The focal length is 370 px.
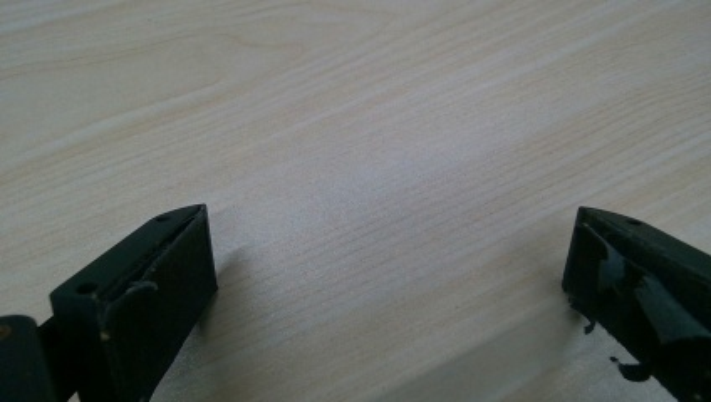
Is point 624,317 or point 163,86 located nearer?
point 624,317

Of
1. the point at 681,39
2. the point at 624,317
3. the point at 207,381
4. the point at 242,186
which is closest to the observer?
the point at 624,317

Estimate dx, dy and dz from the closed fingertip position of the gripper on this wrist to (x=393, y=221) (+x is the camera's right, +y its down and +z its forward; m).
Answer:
(0.001, -0.001, -0.006)

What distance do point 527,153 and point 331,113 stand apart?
0.212ft

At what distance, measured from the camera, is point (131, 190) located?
0.368 feet

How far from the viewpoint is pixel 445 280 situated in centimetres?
10.0

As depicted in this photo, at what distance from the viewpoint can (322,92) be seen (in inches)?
4.98

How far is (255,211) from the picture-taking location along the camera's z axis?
0.108m

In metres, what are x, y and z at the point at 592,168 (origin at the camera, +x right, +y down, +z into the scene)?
(0.073, -0.010, 0.111)

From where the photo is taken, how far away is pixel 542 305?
0.097 m

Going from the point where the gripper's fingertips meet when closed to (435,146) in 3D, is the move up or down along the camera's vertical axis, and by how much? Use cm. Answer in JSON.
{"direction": "up", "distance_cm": 2.5}

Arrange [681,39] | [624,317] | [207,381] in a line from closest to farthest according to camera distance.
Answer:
[624,317]
[207,381]
[681,39]

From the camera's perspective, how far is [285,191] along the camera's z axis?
111 mm

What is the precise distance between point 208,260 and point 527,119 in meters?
0.106

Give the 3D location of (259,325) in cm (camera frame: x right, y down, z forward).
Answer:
(-2.6, 3.3, 9.6)

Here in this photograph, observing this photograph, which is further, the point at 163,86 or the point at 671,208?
the point at 163,86

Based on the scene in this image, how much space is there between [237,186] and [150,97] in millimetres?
50

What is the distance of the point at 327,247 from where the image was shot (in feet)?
0.343

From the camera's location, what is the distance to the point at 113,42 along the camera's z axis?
138mm

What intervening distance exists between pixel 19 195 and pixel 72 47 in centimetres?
6.2

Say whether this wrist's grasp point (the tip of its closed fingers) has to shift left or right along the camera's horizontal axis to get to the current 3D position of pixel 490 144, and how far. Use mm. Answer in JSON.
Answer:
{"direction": "right", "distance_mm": 33}

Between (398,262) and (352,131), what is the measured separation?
0.150 feet

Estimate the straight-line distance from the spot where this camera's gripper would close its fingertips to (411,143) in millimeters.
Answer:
28

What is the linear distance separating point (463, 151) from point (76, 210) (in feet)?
0.396

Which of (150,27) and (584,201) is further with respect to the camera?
(150,27)

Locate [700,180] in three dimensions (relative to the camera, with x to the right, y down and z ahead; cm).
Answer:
(10.3, -0.6, 10.9)

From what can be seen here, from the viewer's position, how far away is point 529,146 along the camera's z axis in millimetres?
115
